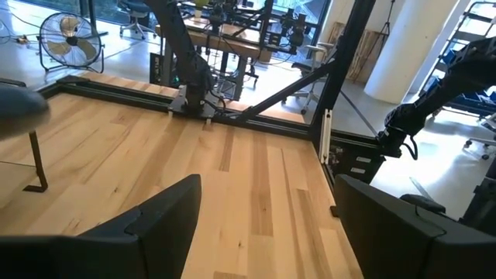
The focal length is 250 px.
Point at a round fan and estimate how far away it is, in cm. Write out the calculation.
Pixel: (70, 38)
Edges: (52, 57), (88, 22)
Apparent size = √((88 - 52)² + (57 - 22)²) = 50 px
Real size ≈ 59.4 cm
Depth = focal length · real size / apparent size = 250 · 59.4 / 50 = 297.0 cm
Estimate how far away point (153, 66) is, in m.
2.626
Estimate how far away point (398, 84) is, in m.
4.782
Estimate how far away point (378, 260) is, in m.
0.077
